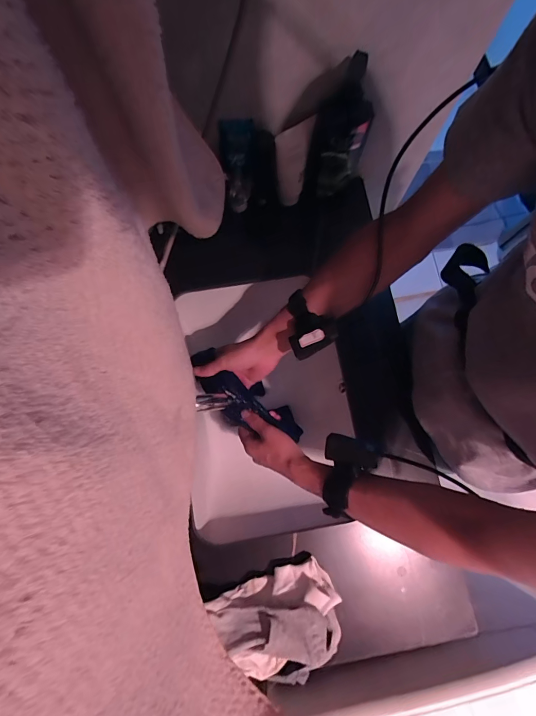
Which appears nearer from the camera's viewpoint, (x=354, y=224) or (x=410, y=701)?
(x=410, y=701)

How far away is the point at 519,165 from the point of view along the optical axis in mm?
271

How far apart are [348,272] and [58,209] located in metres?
0.374

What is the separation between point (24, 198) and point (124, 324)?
85mm

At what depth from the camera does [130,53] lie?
0.176 meters

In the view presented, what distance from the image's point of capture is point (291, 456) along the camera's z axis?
50.9 centimetres

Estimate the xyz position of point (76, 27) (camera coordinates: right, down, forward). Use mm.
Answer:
(-89, -154, 168)

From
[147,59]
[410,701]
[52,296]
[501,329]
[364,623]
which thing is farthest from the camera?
[364,623]

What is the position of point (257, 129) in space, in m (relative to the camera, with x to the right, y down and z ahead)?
(-0.015, -0.348, 0.547)

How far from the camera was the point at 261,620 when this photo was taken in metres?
0.487

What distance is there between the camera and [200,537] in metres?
0.574

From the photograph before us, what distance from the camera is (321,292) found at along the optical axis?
0.476m

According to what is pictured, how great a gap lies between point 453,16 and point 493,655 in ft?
2.865

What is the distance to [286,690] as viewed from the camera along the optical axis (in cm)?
49.8

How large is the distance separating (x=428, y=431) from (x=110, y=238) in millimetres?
528

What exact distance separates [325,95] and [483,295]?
35.3 cm

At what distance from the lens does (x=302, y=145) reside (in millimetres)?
563

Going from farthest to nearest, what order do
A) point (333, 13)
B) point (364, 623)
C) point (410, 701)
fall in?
1. point (364, 623)
2. point (410, 701)
3. point (333, 13)

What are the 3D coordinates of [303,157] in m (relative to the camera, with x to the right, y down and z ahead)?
(0.057, -0.325, 0.584)

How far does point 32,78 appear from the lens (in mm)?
109

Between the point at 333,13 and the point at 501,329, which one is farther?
the point at 333,13

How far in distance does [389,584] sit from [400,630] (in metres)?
0.063

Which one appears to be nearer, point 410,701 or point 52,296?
point 52,296
